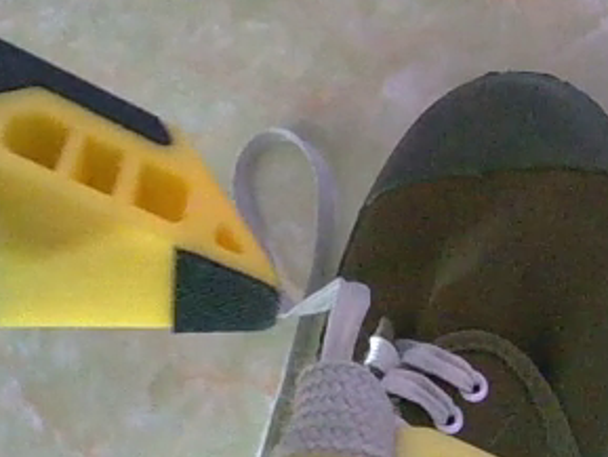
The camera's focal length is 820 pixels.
1. Point (186,445) is how far from the camera? Tell me briefly.
That's 33.5 centimetres.
2. Give me the range from the camera to point (541,209). Tell me briefly.
23.8 centimetres from the camera.
3. Under 30 centimetres from the camera, point (548,144)?
Yes
4. How far apart are point (548,144) and point (350,102) in real space, point to point? Tell me briefly.
Roughly 11.4 centimetres in a straight line.
5. How far does point (377,312) lie from the point of view of this shot? Tell me briefly.
25.5 centimetres or so.
6. Is point (400,384) out past 30 centimetres from the camera?
No
7. What's the range from the camera to point (350,102)? Tell me briefly.
I'd say 34.2 centimetres.
